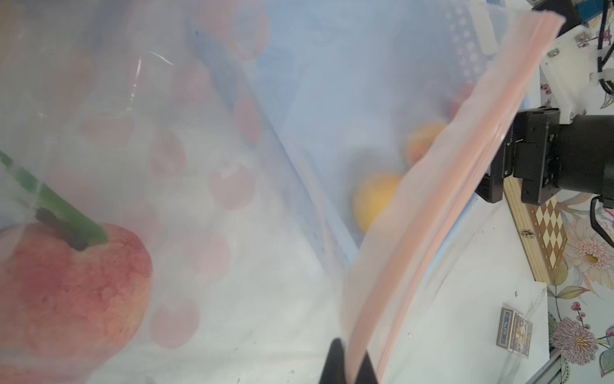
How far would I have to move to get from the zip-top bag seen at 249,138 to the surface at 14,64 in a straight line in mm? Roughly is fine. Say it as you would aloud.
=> One hundred thirty millimetres.
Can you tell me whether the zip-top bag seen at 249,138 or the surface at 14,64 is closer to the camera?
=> The surface at 14,64.
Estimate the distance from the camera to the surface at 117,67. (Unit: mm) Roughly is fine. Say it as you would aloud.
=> Two hundred five millimetres.
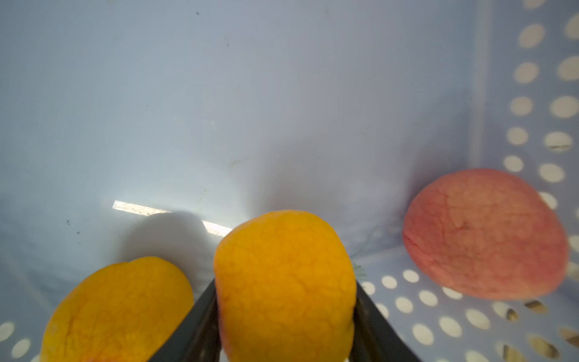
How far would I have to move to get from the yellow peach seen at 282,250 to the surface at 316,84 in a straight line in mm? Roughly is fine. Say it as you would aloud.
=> Seventy-seven millimetres.
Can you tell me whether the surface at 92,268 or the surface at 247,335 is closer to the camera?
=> The surface at 247,335.
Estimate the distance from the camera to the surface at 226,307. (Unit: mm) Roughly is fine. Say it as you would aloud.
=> Seventy-two millimetres.
